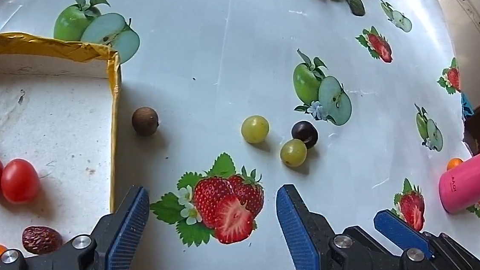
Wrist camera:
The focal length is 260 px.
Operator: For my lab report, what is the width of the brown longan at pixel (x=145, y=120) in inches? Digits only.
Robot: 0.8
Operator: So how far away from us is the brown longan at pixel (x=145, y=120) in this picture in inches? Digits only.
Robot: 7.5
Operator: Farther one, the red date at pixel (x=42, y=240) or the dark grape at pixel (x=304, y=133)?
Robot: dark grape
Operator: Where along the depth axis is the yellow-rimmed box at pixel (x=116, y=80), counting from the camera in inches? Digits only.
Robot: 6.9
